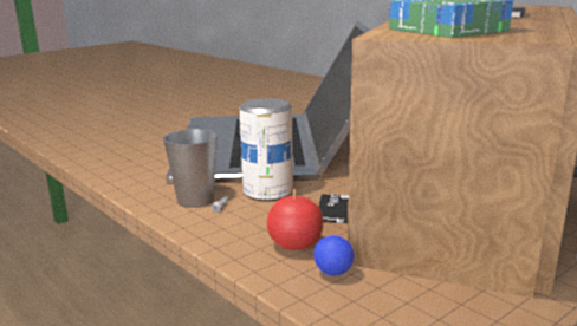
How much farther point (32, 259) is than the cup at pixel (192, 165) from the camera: 59.9 inches.
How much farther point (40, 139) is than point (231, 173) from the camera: 8.2 inches.
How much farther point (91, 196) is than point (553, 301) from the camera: 11.3 inches.
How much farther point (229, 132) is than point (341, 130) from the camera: 7.9 inches.
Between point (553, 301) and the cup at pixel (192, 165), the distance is 16.4 inches.
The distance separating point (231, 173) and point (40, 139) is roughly 16.6 inches.
